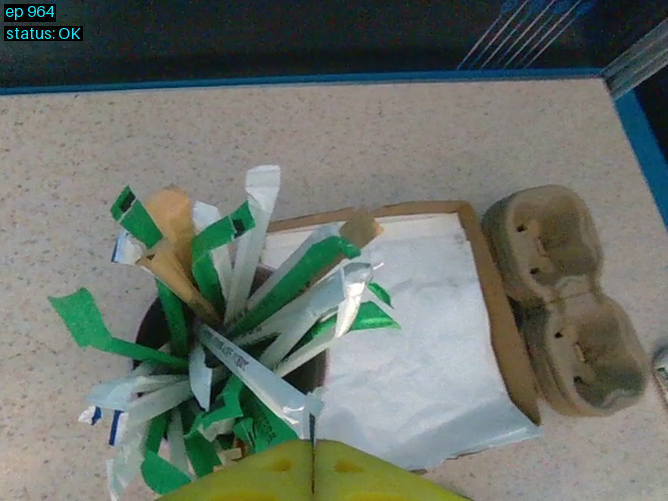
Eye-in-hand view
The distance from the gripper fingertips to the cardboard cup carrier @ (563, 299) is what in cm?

41

